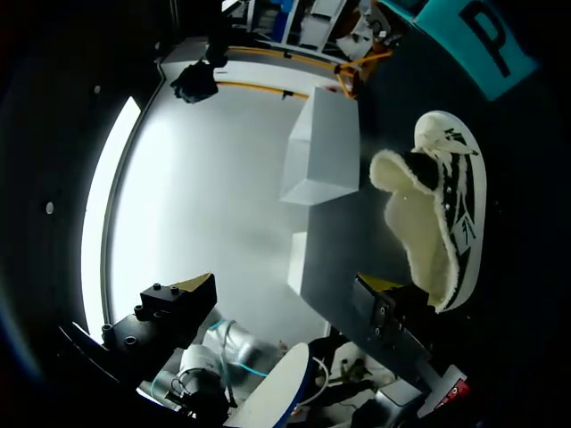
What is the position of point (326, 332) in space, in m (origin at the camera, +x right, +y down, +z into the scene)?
(0.422, 1.255, 1.639)

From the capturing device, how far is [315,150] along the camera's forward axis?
433 millimetres

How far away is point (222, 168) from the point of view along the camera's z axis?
1.64 meters

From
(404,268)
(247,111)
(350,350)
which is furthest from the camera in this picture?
(247,111)

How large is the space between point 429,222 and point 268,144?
5.662 ft

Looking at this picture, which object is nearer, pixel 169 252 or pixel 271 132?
pixel 169 252

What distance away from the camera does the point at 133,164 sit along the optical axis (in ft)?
4.80

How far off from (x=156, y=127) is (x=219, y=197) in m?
1.15

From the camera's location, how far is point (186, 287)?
3.15 inches

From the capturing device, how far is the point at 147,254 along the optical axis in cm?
142.4

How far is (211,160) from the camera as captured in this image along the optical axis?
5.354ft

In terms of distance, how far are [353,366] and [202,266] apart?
1.66 m

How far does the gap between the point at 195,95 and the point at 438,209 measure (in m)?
1.58

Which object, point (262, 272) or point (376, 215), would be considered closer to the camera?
point (376, 215)

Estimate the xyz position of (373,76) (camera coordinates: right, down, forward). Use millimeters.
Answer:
(240, -372, 381)

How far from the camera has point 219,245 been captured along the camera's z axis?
5.153ft

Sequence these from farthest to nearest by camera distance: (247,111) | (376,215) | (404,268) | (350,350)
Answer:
1. (247,111)
2. (350,350)
3. (376,215)
4. (404,268)

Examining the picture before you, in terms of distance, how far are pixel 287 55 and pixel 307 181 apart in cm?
170.8

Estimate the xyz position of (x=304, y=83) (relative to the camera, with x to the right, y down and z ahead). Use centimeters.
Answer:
(21.2, -147.6, 181.4)

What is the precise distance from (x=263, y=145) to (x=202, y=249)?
1119 millimetres

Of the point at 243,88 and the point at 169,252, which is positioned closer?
the point at 169,252

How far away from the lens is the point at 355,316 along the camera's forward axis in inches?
14.04

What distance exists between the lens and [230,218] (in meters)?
1.61
